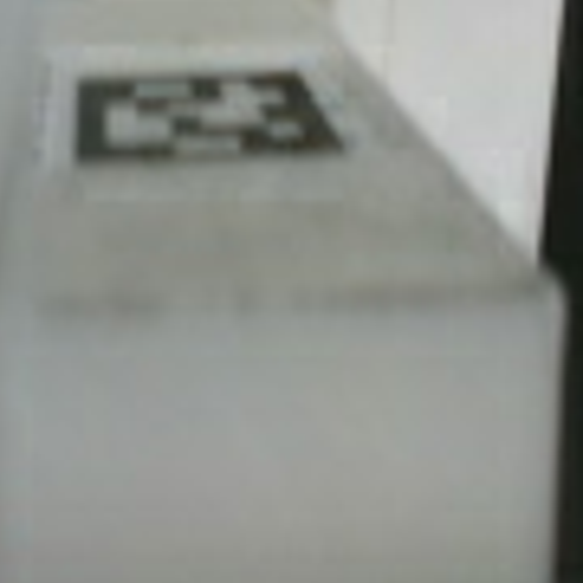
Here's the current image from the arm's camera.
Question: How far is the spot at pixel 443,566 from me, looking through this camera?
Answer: 6.1 cm

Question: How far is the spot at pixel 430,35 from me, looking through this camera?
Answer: 12.5 cm

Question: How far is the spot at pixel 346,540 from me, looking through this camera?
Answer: 6.0 cm

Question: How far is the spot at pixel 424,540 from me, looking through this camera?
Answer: 6.1 cm

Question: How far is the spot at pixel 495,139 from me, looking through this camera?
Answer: 12.8 cm

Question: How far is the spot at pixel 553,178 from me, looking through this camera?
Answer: 16.1 cm

